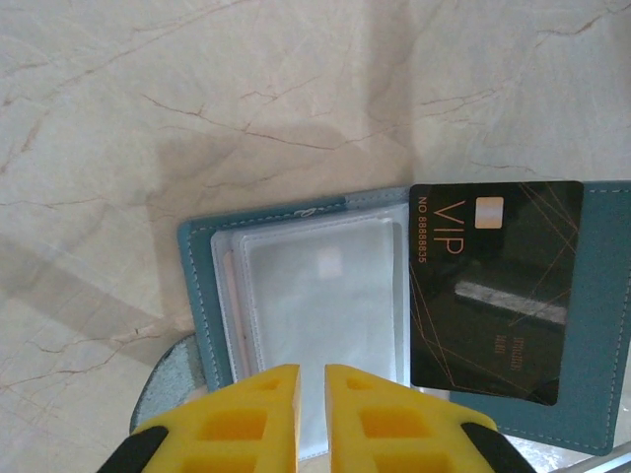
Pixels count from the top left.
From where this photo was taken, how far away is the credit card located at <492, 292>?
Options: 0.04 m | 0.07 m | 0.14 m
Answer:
0.14 m
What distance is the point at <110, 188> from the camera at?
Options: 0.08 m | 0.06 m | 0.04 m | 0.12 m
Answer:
0.12 m
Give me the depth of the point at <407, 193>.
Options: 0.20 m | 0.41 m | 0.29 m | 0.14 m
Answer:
0.14 m
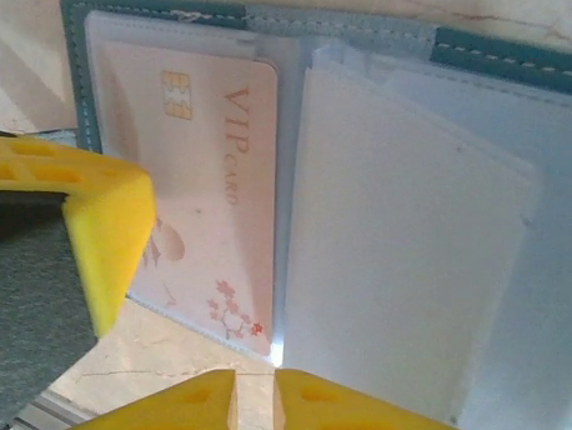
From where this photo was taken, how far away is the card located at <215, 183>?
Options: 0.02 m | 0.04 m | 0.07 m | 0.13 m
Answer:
0.13 m
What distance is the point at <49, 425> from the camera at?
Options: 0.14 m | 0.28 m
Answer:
0.28 m
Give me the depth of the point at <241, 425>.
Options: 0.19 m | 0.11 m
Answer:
0.19 m
